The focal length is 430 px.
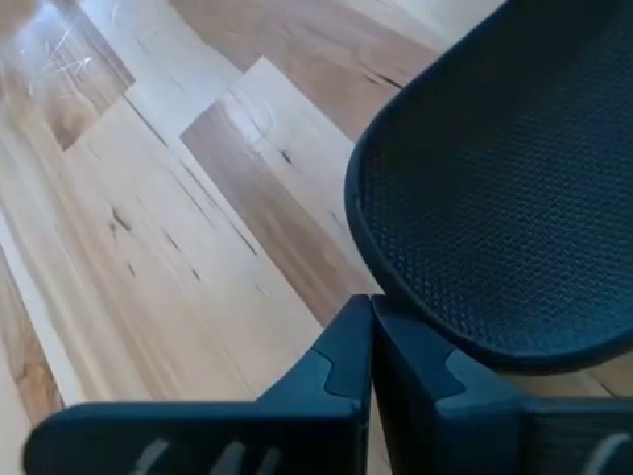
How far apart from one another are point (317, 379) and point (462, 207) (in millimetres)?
66

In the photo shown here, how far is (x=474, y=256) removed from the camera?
4.12 inches

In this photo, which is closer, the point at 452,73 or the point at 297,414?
the point at 297,414

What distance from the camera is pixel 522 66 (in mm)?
113

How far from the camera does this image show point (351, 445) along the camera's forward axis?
36 millimetres

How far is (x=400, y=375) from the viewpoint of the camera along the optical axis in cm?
7.5

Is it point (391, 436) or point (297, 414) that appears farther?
point (391, 436)

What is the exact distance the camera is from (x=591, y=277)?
0.098m

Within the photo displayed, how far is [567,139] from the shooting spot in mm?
106

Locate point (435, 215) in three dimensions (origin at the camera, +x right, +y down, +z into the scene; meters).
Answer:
(0.031, -0.006, 0.110)

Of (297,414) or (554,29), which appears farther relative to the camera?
(554,29)

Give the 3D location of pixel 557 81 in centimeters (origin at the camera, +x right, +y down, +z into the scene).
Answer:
(6.4, -4.1, 11.0)

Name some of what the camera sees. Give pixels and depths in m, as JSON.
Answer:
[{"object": "black rubber slide", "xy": [565, 198], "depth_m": 0.103}]

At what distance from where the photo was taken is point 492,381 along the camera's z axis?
0.063 metres

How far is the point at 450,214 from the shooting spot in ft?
0.360

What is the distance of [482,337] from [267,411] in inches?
2.97
